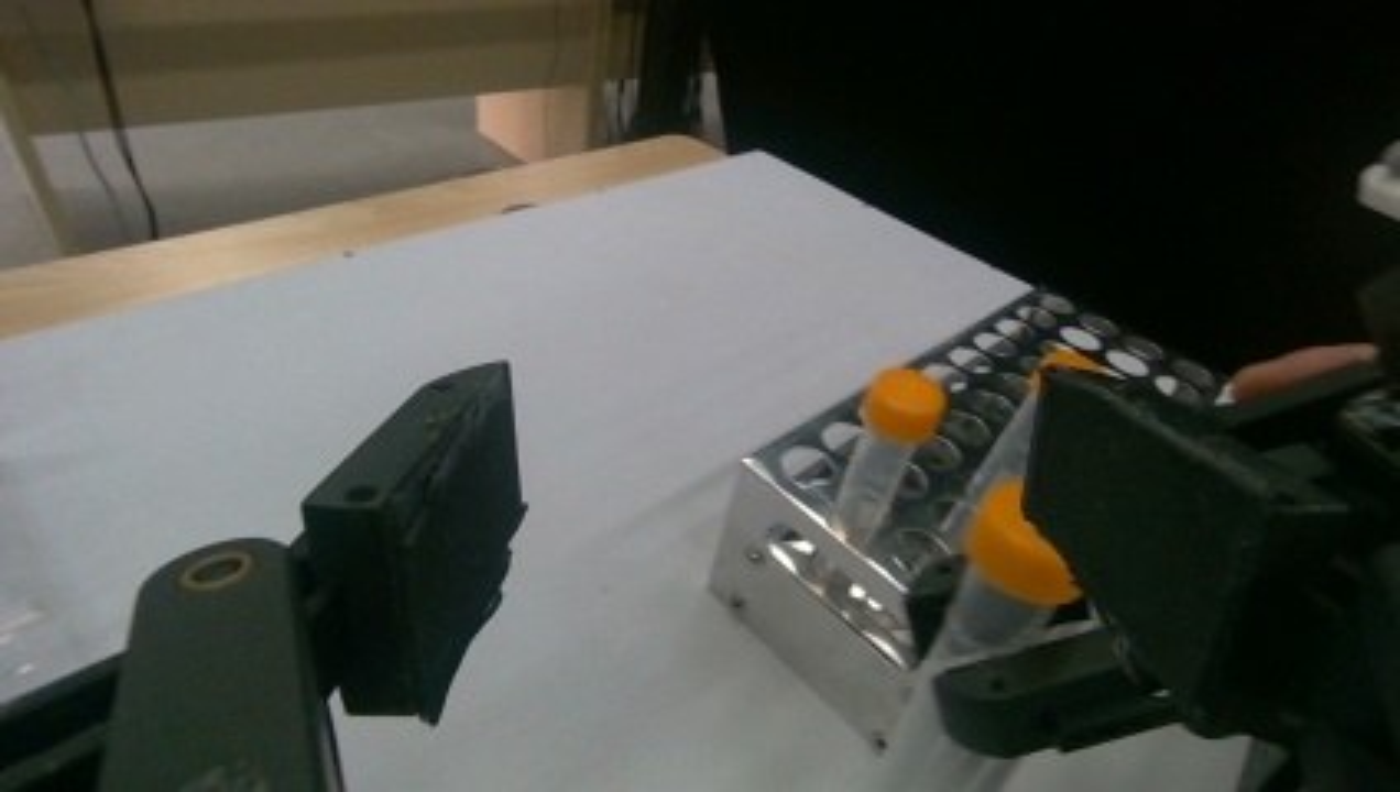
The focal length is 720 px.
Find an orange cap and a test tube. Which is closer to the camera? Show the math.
Orange cap: at (1018, 562), depth ~ 12.2 cm
Test tube: at (906, 400), depth ~ 19.7 cm
Compare the depths: 12.2 < 19.7
Answer: orange cap
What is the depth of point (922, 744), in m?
0.155
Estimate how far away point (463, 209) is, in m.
0.541
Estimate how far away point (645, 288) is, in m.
0.459
